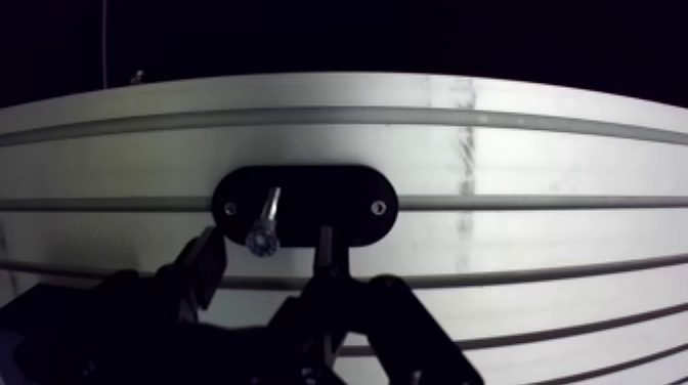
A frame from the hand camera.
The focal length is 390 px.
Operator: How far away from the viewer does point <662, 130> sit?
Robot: 21.4 centimeters
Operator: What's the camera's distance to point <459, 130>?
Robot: 21.4 centimeters
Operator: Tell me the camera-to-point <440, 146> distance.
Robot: 21.7 centimeters
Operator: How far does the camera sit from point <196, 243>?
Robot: 15.6 centimeters
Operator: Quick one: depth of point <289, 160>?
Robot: 21.8 centimeters
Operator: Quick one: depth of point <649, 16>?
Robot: 19.7 centimeters
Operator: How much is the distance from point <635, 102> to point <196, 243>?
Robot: 28.5 centimeters
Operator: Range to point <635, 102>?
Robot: 21.0 centimeters
